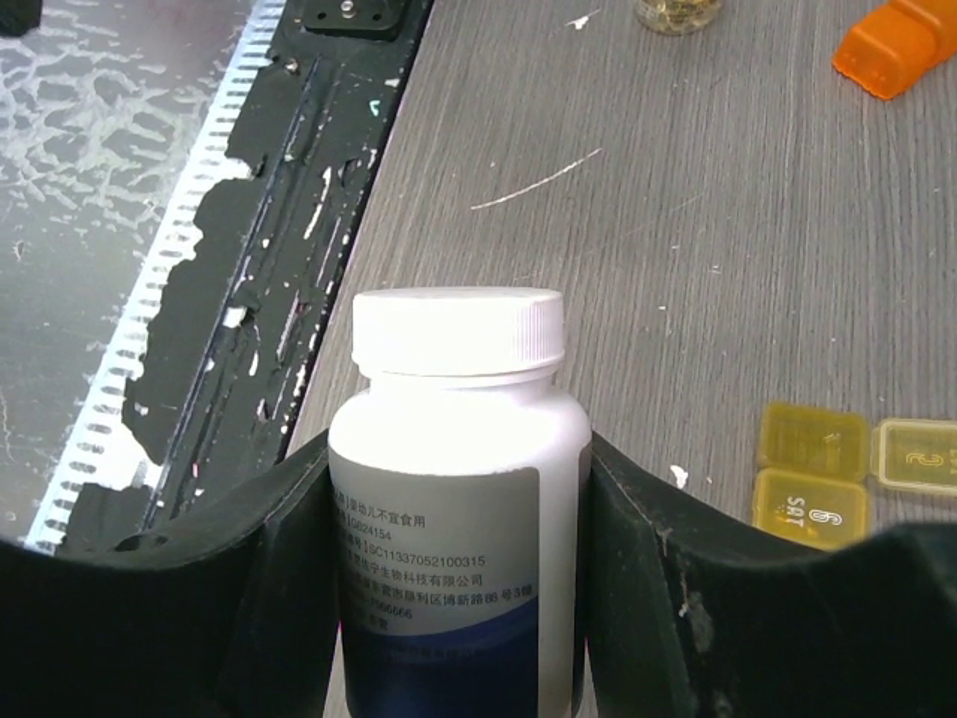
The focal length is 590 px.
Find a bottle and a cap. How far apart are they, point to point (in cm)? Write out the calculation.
Bottle: at (459, 459), depth: about 9.1 cm
Cap: at (440, 329), depth: about 9.3 cm
Offset across the image: about 2.0 cm
Depth offset = 9.3 - 9.1 = 0.2 cm
Total distance = sqrt(offset across the image^2 + depth offset^2) = sqrt(2.0^2 + 0.2^2) = 2.0 cm
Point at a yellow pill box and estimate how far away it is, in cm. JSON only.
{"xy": [815, 512], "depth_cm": 22.8}
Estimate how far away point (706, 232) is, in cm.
30.0
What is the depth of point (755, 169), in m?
0.307
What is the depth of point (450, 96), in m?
0.359
